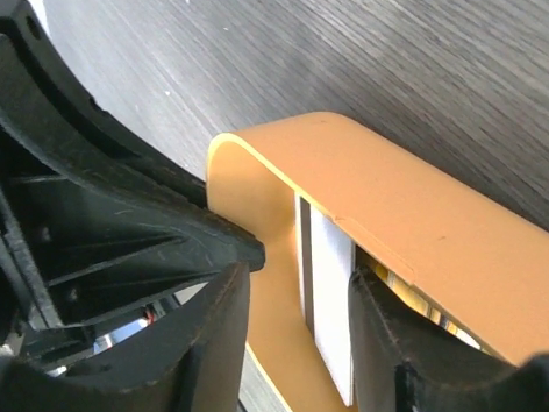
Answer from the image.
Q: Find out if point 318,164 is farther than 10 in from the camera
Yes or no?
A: No.
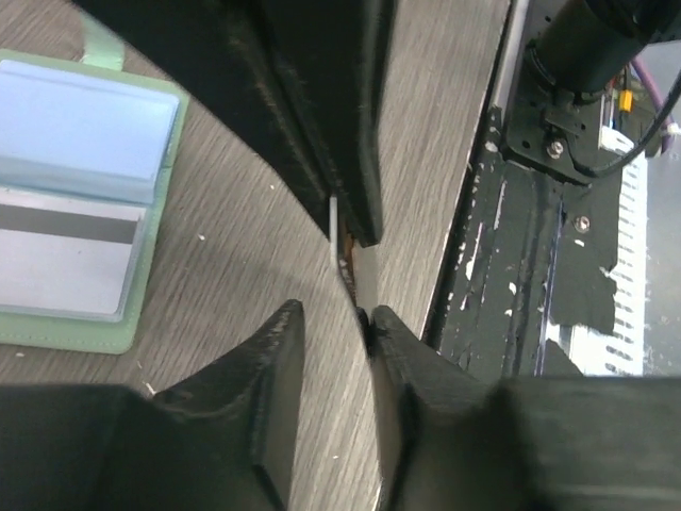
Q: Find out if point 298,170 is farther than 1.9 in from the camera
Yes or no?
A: Yes.
